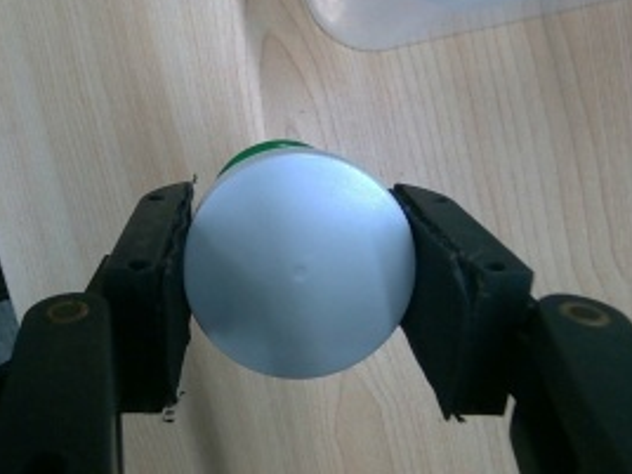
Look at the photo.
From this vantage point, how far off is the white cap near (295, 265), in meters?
roughly 0.083m
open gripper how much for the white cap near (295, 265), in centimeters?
roughly 3.8cm
